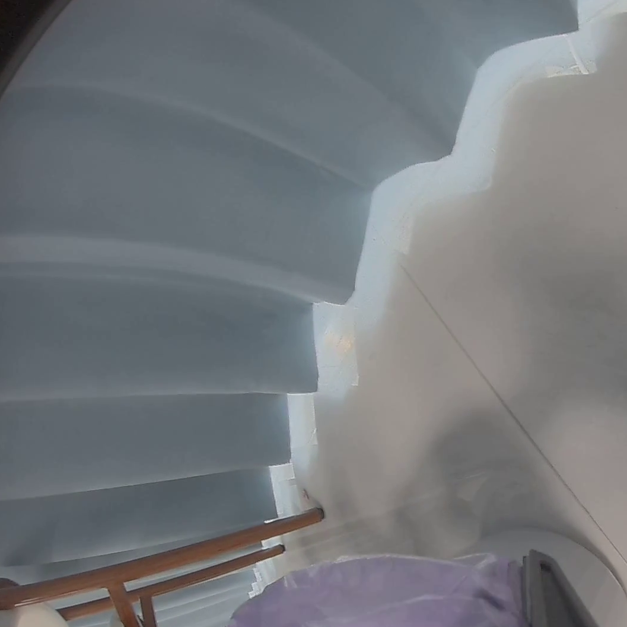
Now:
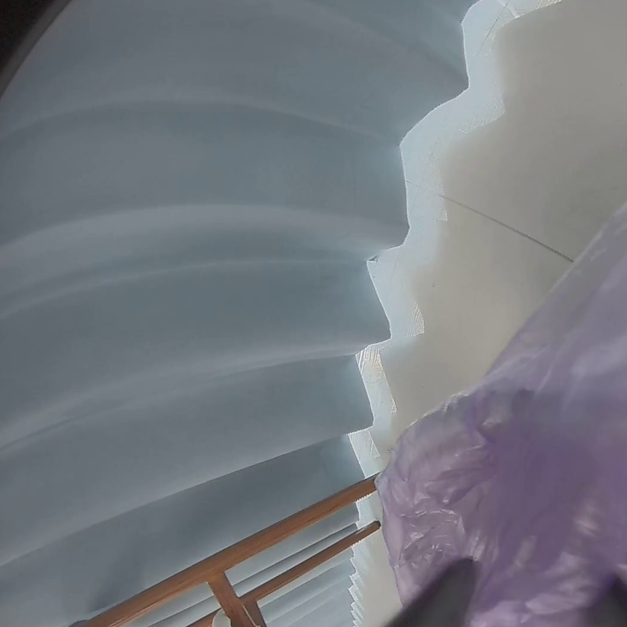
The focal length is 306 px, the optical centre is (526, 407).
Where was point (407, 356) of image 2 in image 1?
[332, 411]
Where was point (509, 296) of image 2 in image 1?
[433, 403]
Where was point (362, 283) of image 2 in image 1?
[303, 326]
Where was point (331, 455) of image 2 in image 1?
[248, 476]
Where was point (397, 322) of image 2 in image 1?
[328, 376]
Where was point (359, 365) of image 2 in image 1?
[288, 403]
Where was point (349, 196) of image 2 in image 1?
[294, 246]
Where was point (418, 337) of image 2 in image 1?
[348, 392]
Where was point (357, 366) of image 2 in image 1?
[286, 404]
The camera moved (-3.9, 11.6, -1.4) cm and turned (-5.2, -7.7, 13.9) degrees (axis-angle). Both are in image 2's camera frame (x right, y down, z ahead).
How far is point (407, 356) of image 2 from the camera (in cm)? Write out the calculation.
Same point in image 1: (332, 411)
Lens distortion: too large to triangulate
Depth ≈ 48.4 cm
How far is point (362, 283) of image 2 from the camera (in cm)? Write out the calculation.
Same point in image 1: (303, 326)
Lens distortion: too large to triangulate
Depth ≈ 40.0 cm
